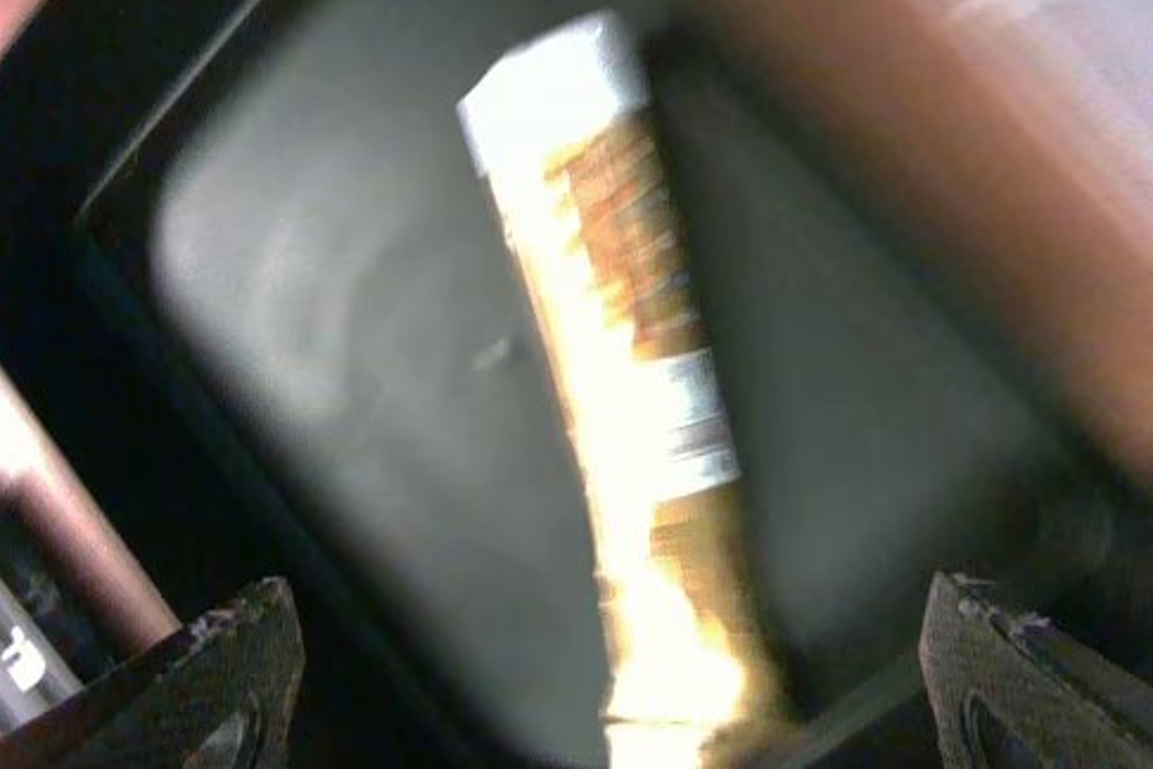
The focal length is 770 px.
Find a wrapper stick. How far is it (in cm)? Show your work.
Position in the image: (556, 107)
Endpoints: (562, 412), (712, 377)
Apparent span = √((712 − 562)² + (412 − 377)²) = 154 px
True span ≈ 3.9 cm
Depth = focal length × true span / apparent span = 770 × 3.9 / 154 = 19.5 cm
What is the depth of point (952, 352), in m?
0.17
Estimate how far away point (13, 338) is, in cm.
20.1
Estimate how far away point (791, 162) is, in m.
0.18
